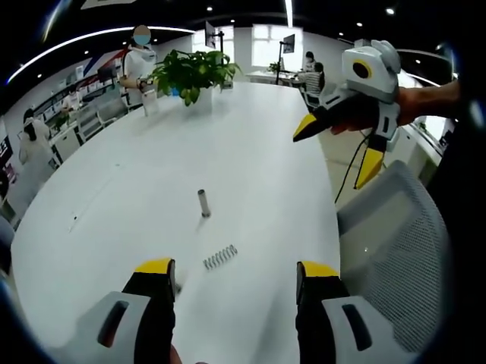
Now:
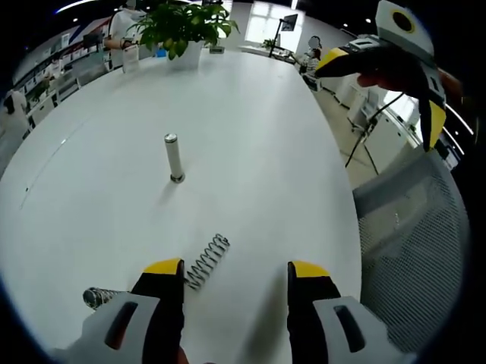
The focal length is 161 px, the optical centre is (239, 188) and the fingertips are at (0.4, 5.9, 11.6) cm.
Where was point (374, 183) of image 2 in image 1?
[357, 201]
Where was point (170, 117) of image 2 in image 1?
[193, 161]
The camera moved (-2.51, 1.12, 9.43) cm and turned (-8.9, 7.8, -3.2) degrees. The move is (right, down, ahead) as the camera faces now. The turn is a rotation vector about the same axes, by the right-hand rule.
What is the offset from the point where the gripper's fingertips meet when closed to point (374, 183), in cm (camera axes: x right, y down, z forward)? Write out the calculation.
Same point in image 1: (357, 201)
Lens distortion: too large to triangulate
Depth by eye ≈ 18.1 cm
Right of the camera ≈ 20.7 cm
Down from the camera ≈ -0.8 cm
Offset = (right, down, depth) - fingertips = (20.7, -0.8, 18.1) - (0.4, 5.9, 11.6) = (20.3, -6.7, 6.5) cm
Between the fingers? no
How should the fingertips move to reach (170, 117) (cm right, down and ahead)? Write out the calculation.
Same point in image 1: (193, 161)
Lens distortion: too large to triangulate
Depth by eye ≈ 24.5 cm
Right of the camera ≈ -12.1 cm
Down from the camera ≈ -12.7 cm
Offset = (right, down, depth) - fingertips = (-12.1, -12.7, 24.5) - (0.4, 5.9, 11.6) = (-12.5, -18.6, 12.9) cm
Between the fingers? no
